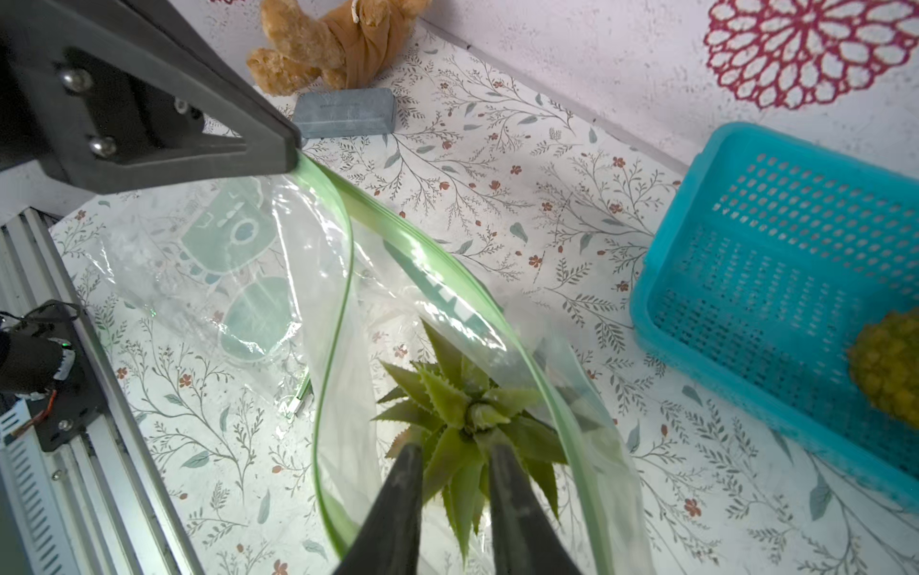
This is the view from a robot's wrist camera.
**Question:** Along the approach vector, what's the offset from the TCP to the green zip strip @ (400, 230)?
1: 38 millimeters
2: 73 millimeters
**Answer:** 2: 73 millimeters

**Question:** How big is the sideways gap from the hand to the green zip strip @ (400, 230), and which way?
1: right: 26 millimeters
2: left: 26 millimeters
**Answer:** 2: left: 26 millimeters

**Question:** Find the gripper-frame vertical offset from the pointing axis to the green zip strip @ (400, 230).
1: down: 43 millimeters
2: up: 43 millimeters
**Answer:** 2: up: 43 millimeters

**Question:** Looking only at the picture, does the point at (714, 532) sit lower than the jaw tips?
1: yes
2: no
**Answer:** 1: yes

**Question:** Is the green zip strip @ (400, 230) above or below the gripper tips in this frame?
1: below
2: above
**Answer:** 2: above

